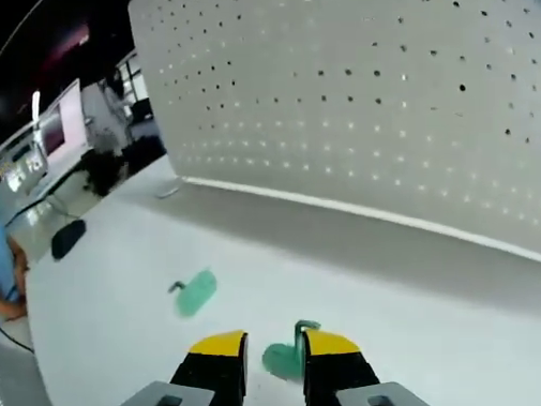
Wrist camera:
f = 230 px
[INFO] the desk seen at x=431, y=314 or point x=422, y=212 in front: The desk seen at x=431, y=314.
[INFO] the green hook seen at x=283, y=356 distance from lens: 0.13 m.
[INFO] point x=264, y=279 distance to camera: 0.19 m.
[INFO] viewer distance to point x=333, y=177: 0.24 m.
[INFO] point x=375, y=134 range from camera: 0.19 m.
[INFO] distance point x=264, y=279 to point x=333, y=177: 0.13 m.
